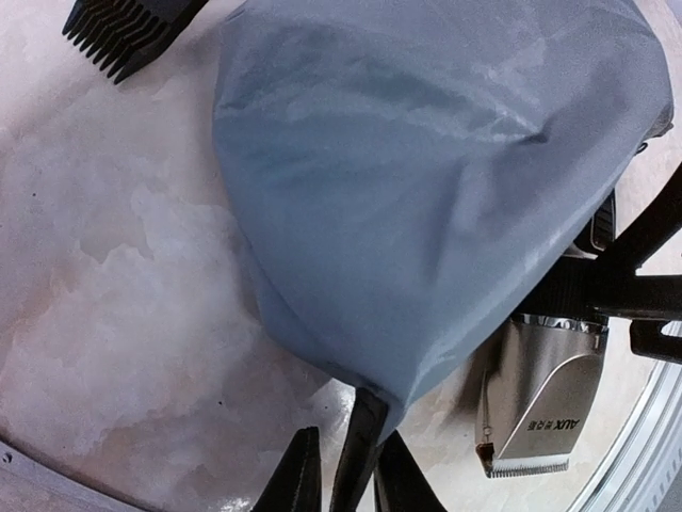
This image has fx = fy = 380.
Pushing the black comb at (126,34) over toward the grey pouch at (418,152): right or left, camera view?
right
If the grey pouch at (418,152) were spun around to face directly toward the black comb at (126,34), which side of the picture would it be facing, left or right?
left
